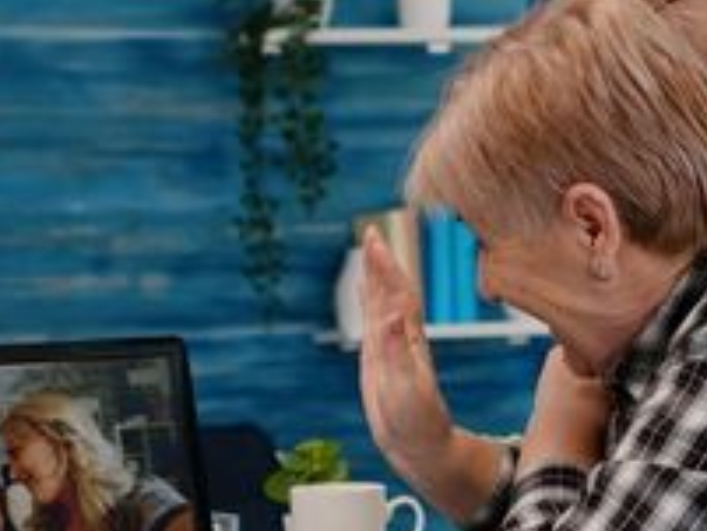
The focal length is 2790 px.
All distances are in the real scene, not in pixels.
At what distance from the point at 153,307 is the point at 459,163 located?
3.61 meters

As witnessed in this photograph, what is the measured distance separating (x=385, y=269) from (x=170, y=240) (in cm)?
333

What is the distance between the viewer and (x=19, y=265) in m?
5.35

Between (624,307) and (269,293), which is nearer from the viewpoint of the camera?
(624,307)

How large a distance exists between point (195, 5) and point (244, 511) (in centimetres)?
105

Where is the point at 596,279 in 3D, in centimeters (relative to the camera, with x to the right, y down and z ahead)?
(16, 1, 183)

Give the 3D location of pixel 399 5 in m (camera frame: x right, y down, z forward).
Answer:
(0.09, -0.51, 5.43)

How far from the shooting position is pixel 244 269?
213 inches

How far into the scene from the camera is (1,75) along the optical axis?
210 inches

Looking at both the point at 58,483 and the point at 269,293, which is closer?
the point at 58,483

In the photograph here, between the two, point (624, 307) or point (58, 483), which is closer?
point (624, 307)

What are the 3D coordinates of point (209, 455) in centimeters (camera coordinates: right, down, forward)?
(-26, 34, 503)

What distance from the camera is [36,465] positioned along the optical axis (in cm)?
252

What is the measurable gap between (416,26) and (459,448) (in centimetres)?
328

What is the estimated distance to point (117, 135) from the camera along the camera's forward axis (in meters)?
5.38

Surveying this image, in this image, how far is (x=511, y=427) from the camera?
563 centimetres

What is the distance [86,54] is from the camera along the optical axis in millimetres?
5369

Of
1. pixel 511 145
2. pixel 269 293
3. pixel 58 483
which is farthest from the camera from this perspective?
pixel 269 293

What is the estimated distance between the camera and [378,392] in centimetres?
210

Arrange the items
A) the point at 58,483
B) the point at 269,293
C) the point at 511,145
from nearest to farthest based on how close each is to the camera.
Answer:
1. the point at 511,145
2. the point at 58,483
3. the point at 269,293

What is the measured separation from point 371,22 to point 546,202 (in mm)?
3694

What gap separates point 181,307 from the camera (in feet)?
17.7

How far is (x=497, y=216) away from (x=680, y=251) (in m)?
0.12
